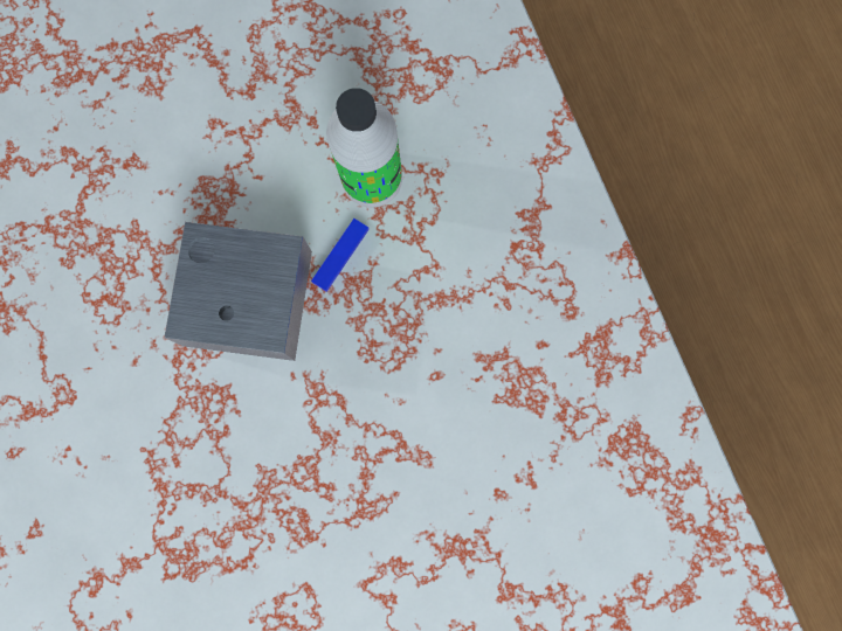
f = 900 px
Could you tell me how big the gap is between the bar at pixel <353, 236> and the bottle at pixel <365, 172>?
15 millimeters.

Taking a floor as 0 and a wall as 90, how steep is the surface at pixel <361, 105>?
0 degrees.

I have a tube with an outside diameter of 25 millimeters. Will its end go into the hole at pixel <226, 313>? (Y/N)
N.

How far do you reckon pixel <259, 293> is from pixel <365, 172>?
141 millimeters.

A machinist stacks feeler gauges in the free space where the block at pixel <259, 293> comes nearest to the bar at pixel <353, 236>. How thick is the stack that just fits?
5 millimeters.

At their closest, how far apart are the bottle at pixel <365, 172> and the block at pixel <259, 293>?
62 millimeters.

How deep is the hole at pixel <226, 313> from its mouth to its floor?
12 millimeters.

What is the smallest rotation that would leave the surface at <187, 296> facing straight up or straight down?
0 degrees.

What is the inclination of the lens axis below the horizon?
81 degrees.

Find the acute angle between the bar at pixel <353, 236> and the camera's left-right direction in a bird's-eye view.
57 degrees.

